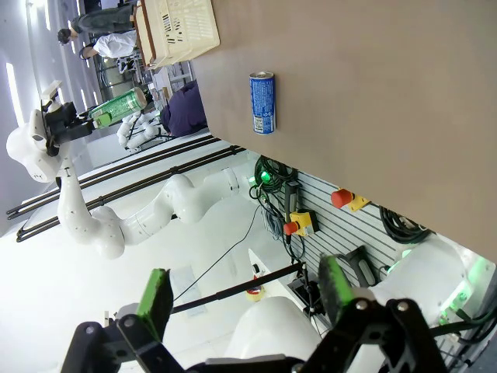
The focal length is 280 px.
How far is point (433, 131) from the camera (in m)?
0.278
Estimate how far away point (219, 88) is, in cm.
90.5
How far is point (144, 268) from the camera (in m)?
1.678
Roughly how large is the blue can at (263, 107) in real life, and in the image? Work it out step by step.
Physical size ≈ 14.1 cm
Edges: (262, 71), (265, 133)
Apparent size = sqrt((265 - 262)^2 + (133 - 71)^2) = 62 px
